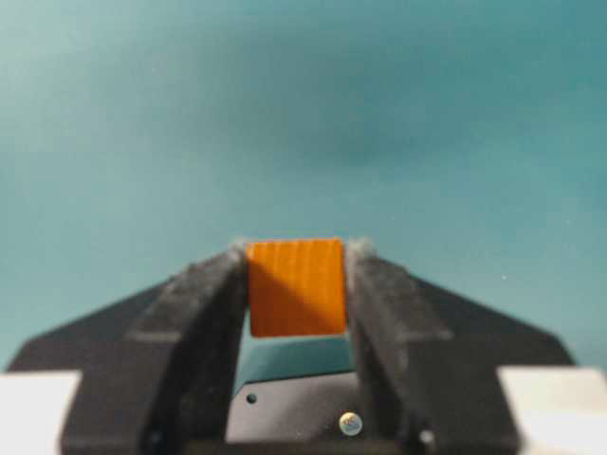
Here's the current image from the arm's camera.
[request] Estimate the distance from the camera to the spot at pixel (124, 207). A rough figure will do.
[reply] ~12 inches.
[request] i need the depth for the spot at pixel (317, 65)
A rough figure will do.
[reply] ~12 inches.
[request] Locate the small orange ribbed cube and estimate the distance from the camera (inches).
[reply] (295, 287), 6 inches
